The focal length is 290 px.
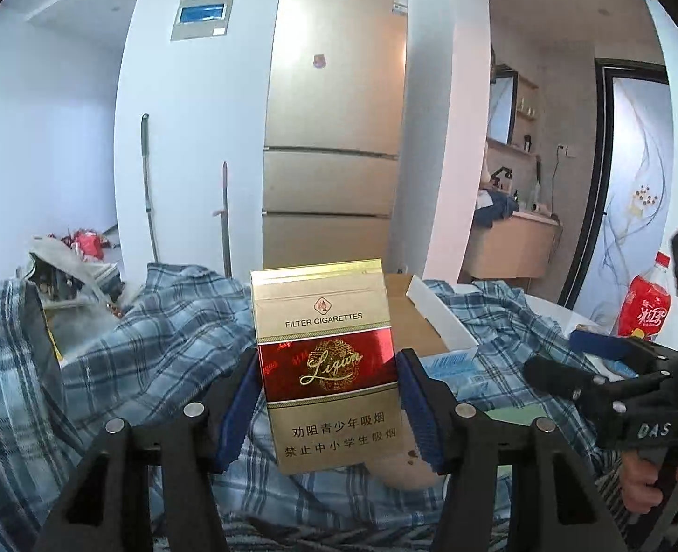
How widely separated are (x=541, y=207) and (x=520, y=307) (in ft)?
5.655

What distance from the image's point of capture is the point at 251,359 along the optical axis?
0.103m

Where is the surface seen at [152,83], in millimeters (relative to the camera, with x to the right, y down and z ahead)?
(-992, -1045, 1038)

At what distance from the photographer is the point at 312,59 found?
31.94 inches

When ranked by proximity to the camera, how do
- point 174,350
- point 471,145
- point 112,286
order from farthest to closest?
point 471,145 > point 112,286 > point 174,350

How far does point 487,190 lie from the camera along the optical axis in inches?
51.44

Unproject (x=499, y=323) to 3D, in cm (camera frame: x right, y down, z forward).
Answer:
(25.0, 7.3, 39.1)

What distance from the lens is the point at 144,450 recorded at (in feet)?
0.178

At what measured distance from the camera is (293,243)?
1.097m

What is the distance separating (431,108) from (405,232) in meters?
0.691

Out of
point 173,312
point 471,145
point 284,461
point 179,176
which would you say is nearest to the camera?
point 284,461

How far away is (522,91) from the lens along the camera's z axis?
1423 mm

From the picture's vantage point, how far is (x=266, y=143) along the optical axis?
919mm

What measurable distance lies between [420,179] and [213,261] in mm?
1233

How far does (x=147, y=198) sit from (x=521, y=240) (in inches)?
84.45

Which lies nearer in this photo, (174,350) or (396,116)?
(174,350)

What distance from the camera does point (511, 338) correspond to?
0.379 meters

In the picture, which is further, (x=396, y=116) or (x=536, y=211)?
(x=536, y=211)

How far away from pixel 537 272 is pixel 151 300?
202.5 cm

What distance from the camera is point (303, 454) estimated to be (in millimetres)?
98

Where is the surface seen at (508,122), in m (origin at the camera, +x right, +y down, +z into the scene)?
(1.194, -1.073, 1.536)

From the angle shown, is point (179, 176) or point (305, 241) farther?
point (179, 176)

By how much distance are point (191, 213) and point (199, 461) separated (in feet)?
5.289
